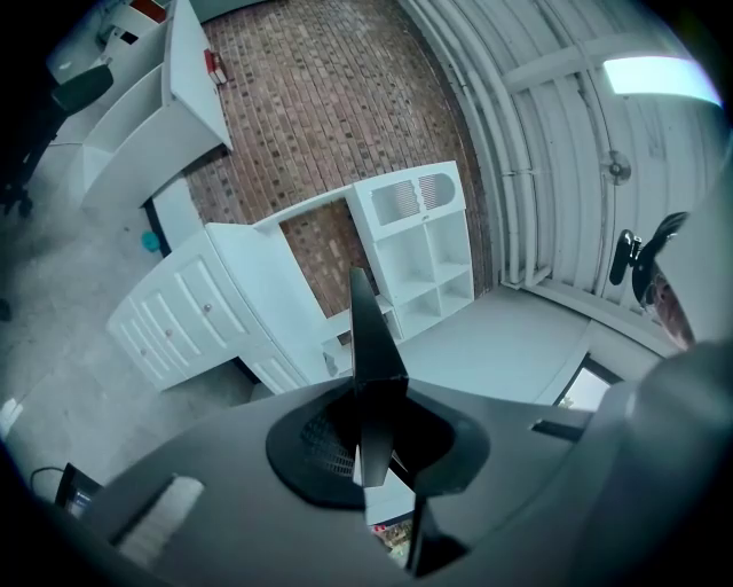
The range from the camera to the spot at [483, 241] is 1.45 m.
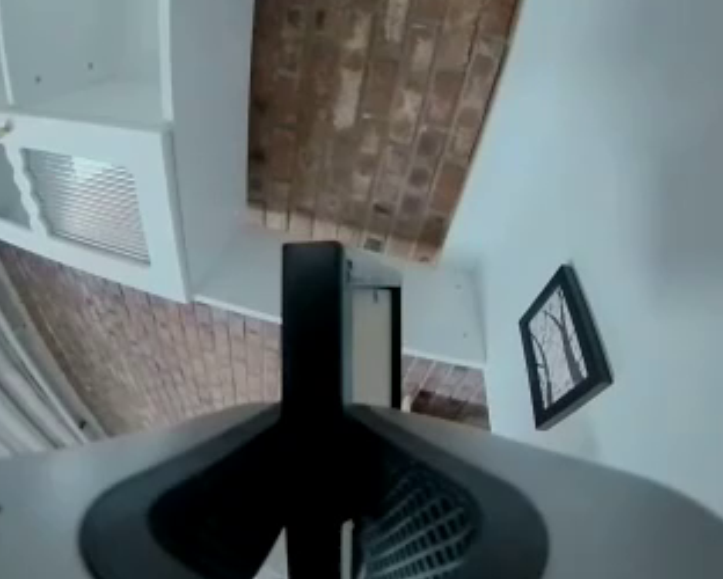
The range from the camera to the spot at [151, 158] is 0.37 m.
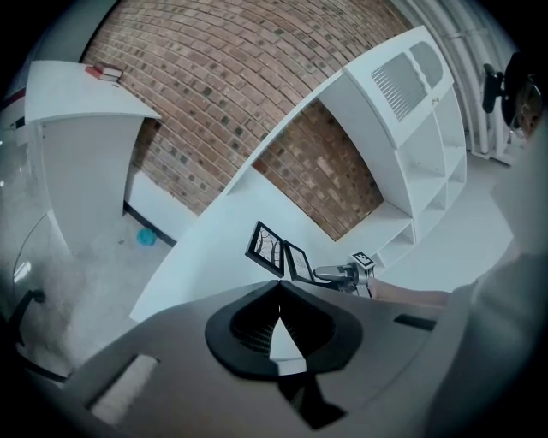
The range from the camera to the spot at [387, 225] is 0.57 m.
